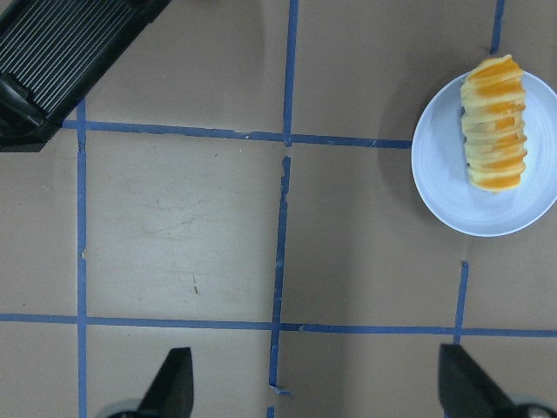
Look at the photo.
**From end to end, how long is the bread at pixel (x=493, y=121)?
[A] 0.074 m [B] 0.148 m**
[B] 0.148 m

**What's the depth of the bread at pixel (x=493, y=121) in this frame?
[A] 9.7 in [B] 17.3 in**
[B] 17.3 in

